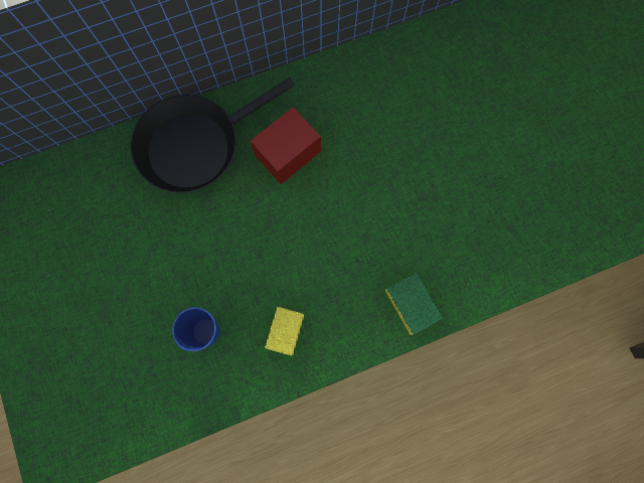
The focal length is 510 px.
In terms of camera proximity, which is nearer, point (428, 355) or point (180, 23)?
point (180, 23)

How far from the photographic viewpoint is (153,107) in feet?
3.83

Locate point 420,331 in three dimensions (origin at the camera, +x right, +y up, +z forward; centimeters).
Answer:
(20.7, -19.0, 106.5)

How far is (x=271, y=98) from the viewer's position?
3.800 feet

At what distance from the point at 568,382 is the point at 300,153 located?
1.41m

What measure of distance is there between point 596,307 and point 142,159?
170.0 centimetres

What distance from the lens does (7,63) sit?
90.2cm

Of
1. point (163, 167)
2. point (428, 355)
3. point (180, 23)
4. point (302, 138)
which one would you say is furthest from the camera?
point (428, 355)

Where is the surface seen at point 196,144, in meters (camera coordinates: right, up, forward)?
(-0.295, 0.229, 1.191)

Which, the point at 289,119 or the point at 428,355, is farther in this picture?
the point at 428,355

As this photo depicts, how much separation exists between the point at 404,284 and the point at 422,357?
2.907ft

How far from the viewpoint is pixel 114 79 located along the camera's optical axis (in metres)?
1.05

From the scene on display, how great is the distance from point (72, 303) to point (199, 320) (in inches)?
11.24

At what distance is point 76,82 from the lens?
101.5cm

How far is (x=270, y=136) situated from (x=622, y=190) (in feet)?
2.69

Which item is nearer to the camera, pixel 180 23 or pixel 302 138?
pixel 180 23

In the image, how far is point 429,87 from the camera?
1.23 m

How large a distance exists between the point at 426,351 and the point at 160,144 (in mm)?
1217

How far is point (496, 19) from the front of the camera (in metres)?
1.27

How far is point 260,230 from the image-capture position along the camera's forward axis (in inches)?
45.24

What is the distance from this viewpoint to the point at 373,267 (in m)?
1.13

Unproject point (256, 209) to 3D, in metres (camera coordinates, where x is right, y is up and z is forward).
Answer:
(-0.151, 0.073, 1.160)

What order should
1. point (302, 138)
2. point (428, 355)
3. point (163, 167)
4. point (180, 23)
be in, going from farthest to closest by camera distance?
point (428, 355)
point (163, 167)
point (302, 138)
point (180, 23)
